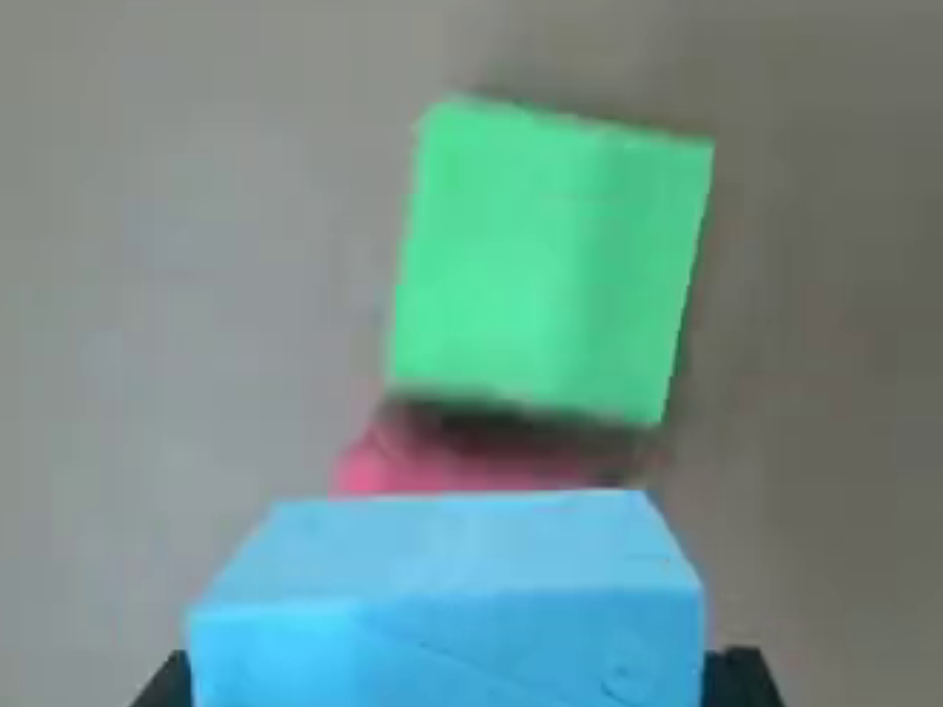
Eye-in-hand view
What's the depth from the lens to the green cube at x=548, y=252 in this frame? 23.5 cm.
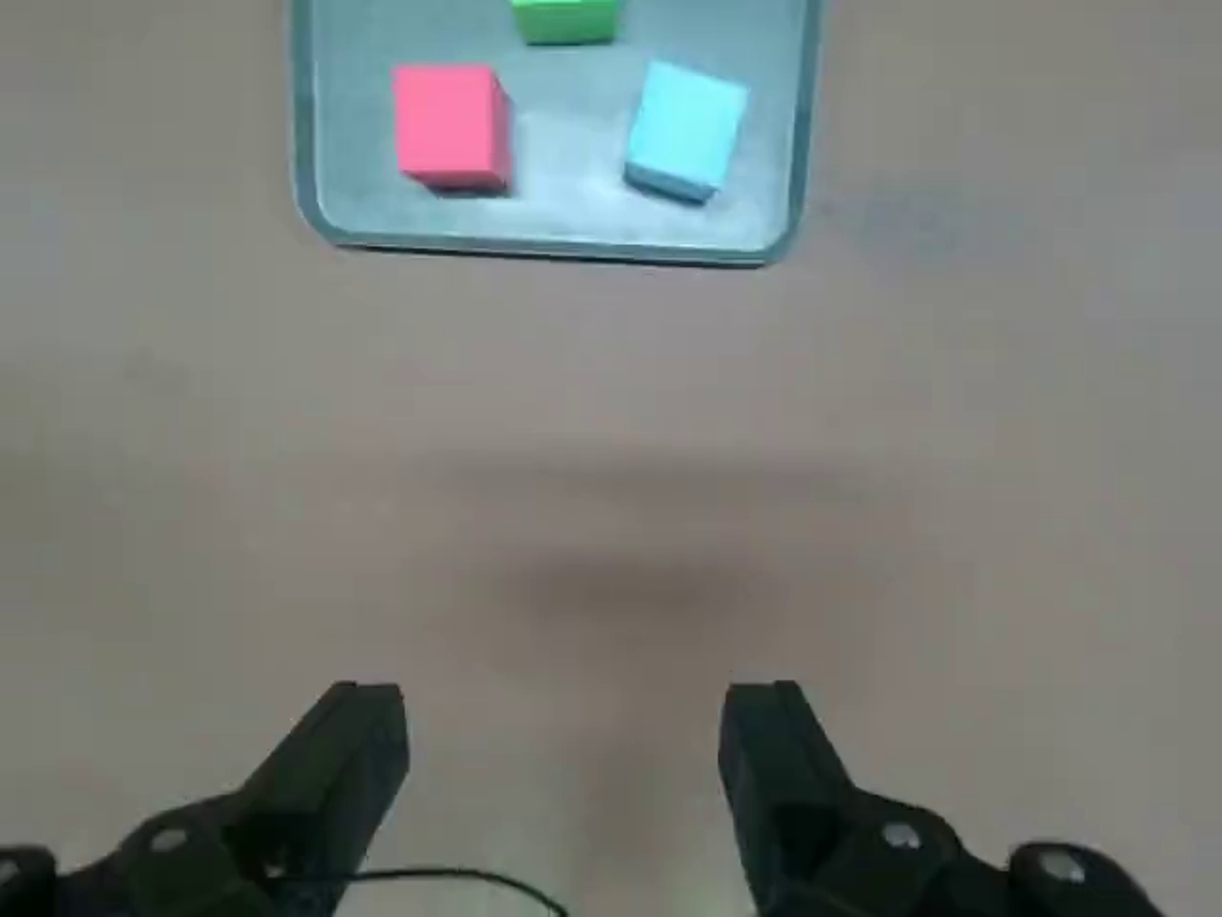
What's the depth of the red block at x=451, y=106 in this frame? 43.7 cm.
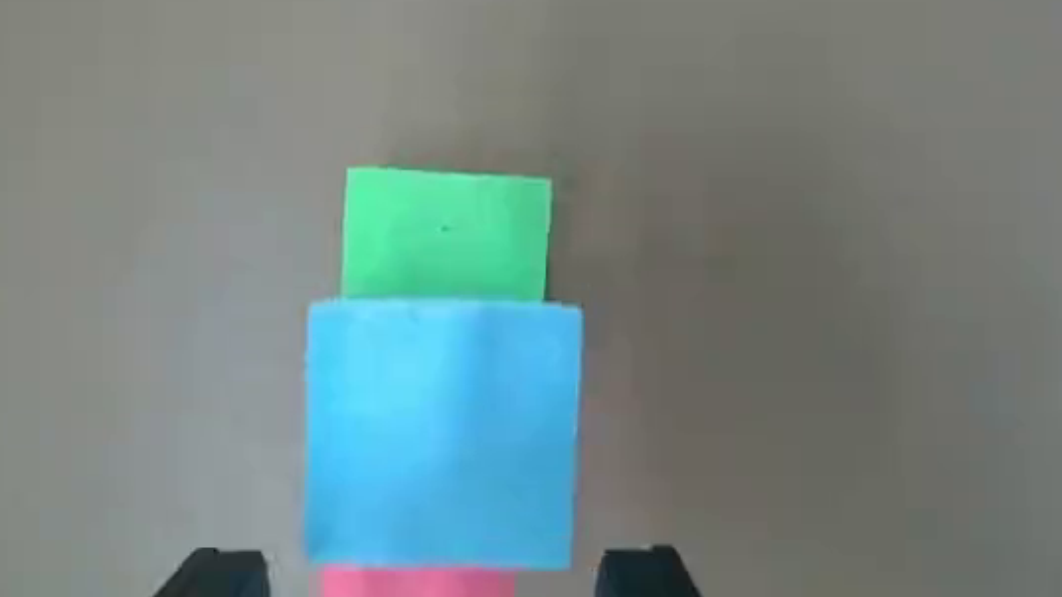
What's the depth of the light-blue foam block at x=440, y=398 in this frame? 17.5 cm.
